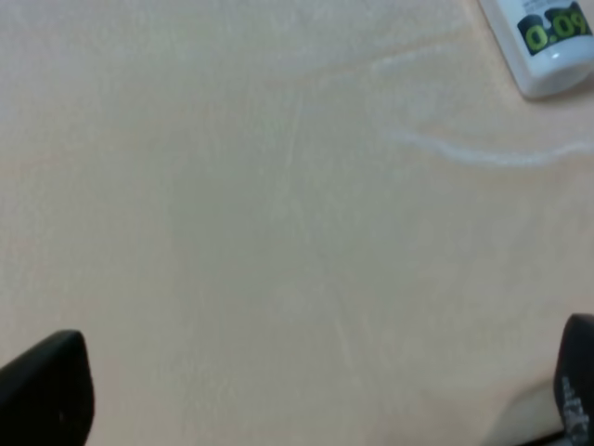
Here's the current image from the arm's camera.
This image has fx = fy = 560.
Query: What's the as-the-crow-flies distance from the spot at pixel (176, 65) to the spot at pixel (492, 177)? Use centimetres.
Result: About 24.8 centimetres apart.
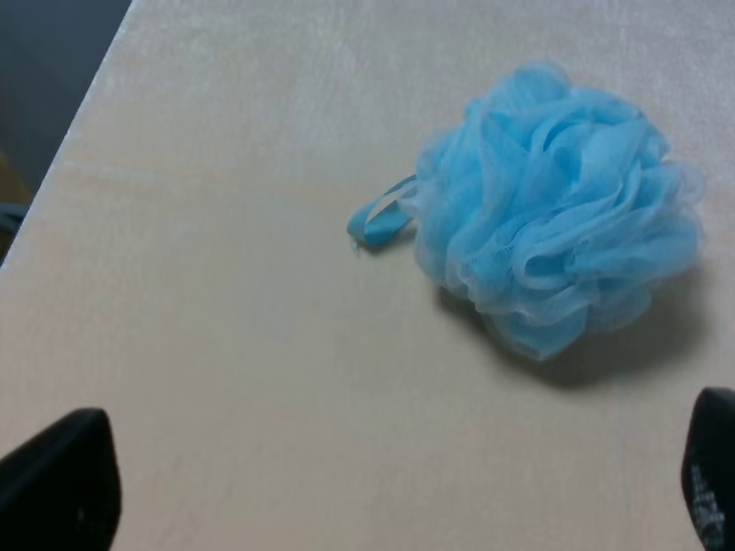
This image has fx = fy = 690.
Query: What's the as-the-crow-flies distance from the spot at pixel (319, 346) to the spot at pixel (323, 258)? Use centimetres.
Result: About 5.7 centimetres apart.
